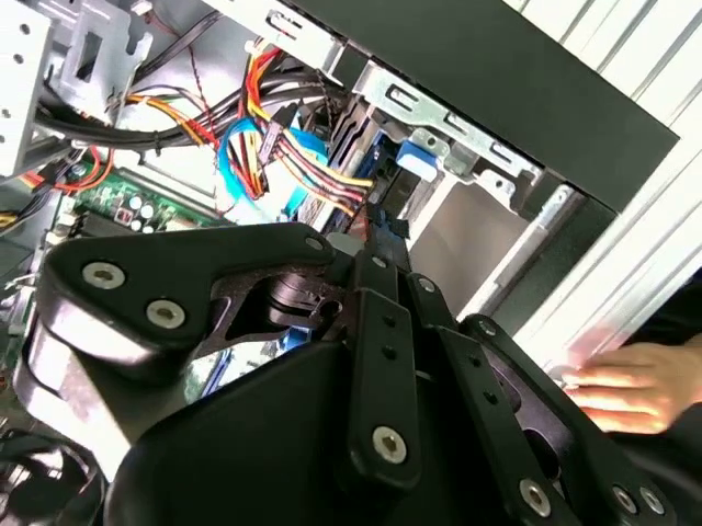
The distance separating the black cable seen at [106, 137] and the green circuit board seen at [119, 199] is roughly nine centimetres.
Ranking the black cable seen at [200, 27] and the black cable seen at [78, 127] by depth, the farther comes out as the black cable seen at [200, 27].
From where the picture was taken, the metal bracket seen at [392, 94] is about sixteen centimetres away.
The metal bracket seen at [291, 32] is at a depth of fifteen centimetres.
